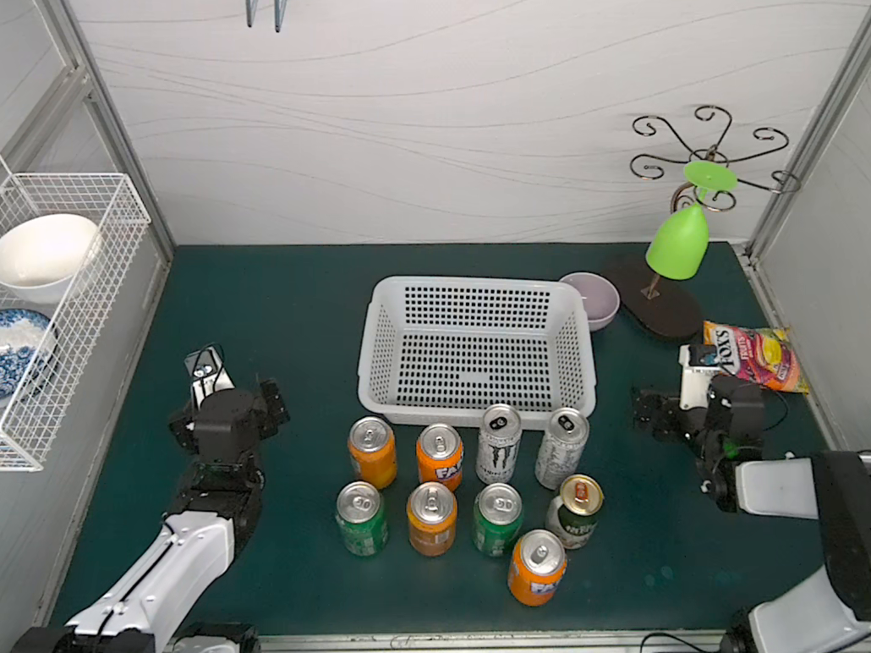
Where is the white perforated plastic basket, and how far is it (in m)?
(426, 337), 1.102 m
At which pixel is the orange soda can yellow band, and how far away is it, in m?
(374, 448), 0.845 m
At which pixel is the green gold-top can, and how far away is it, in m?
(571, 513), 0.788 m
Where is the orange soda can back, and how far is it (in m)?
(433, 506), 0.788 m
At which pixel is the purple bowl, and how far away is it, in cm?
(601, 296), 112.1 cm
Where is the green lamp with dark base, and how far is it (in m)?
(669, 306), 1.140 m
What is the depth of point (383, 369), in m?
1.005
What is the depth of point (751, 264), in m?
1.276
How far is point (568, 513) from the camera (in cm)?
78.9
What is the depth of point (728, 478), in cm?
71.7
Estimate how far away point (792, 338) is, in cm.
117.4
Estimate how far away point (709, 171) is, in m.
0.909
